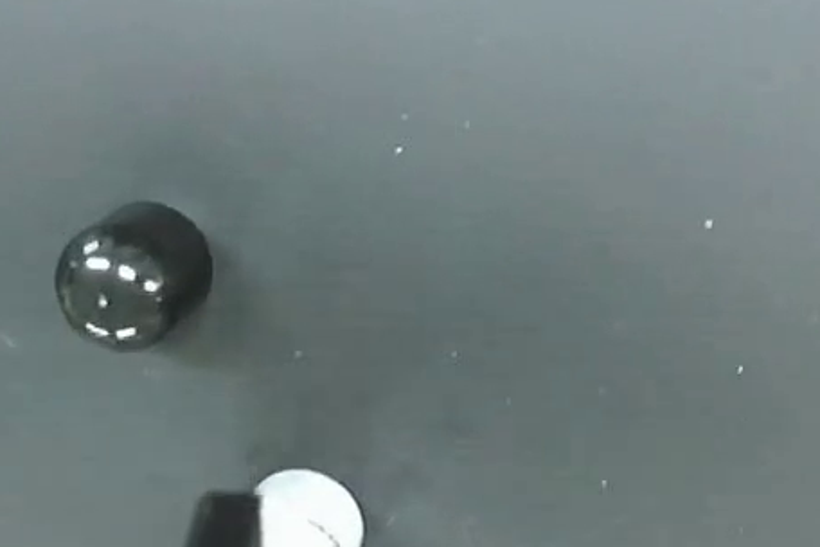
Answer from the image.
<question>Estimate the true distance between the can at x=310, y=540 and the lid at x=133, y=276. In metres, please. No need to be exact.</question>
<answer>Approximately 0.12 meters.</answer>
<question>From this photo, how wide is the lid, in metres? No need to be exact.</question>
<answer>Maybe 0.06 meters.</answer>
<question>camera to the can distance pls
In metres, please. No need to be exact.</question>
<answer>0.52 meters, roughly.</answer>
